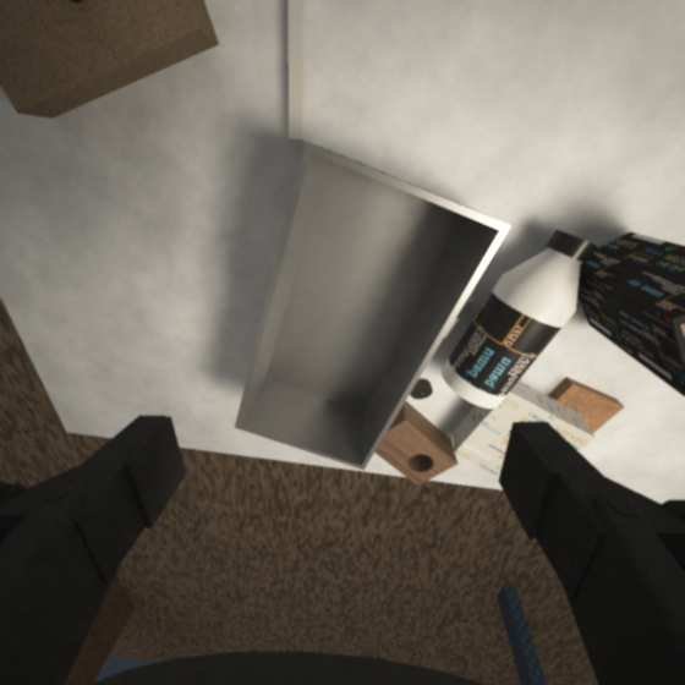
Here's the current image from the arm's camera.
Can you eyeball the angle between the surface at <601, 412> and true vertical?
90°.
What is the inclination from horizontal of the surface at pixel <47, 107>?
89°.
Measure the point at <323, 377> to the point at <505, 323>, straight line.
19 centimeters.
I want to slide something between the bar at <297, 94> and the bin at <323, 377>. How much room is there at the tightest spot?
2 centimeters.
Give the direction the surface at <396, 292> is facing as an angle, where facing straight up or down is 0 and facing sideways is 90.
0°.
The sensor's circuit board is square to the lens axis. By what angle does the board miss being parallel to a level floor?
30°.
